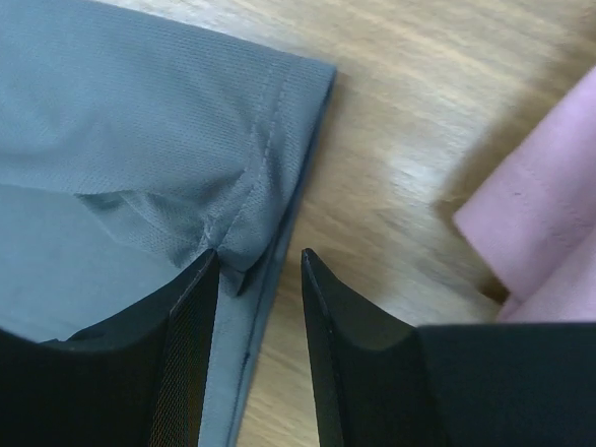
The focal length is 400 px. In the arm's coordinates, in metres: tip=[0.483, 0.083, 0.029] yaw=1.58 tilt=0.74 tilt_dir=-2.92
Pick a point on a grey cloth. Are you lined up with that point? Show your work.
Grey cloth: at (123, 142)
Going straight down, the gripper lands at: (258, 256)
Error right in the picture ~ -0.050 m
Error up in the picture ~ 0.043 m
Picture right, in the arm's axes = (cos(yaw), sin(yaw)) = (cos(1.58), sin(1.58)) = (-0.009, 1.000)
Picture up, in the arm's axes = (-sin(yaw), cos(yaw)) = (-1.000, -0.009)
Move = error right * picture right + error up * picture up = -0.050 * (-0.009, 1.000) + 0.043 * (-1.000, -0.009) = (-0.043, -0.050) m
Goal = tip + move = (0.483, 0.083) + (-0.043, -0.050) = (0.440, 0.033) m
Distance to move = sqrt((-0.043)**2 + (-0.050)**2) = 0.066 m
Lined up (within 0.02 m)? 0.066 >= 0.02, so no
